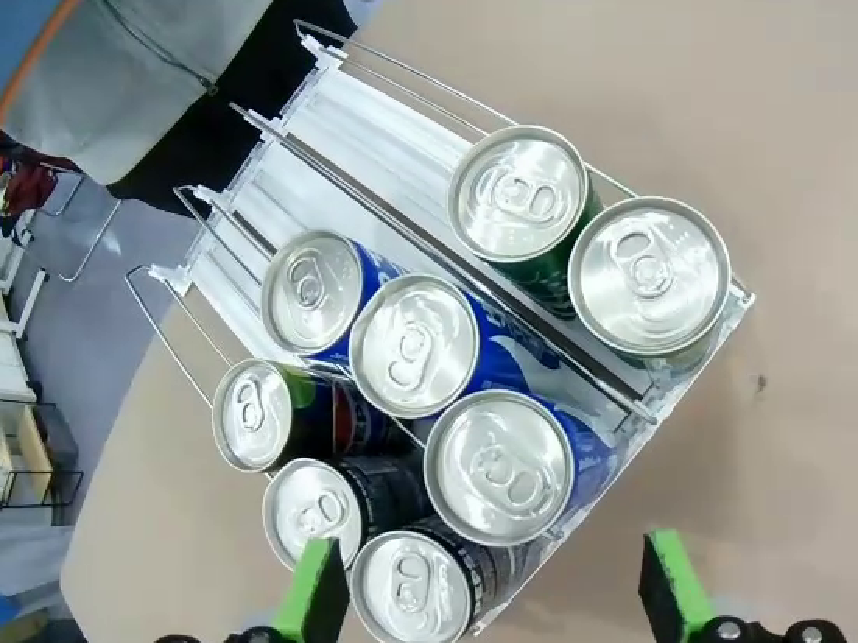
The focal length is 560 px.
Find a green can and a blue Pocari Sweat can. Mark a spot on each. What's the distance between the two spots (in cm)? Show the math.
Green can: at (520, 198), depth ≈ 18.8 cm
Blue Pocari Sweat can: at (511, 463), depth ≈ 18.1 cm
Offset in the image plane ≈ 9.0 cm
Depth offset = 18.8 − 18.1 = 0.7 cm
Straight-line distance = √(offset in the image plane² + depth offset²) = √(9.0² + 0.7²) = 9.0 cm
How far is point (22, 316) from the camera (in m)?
1.997
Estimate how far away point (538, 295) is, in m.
0.230
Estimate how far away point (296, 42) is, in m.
0.490
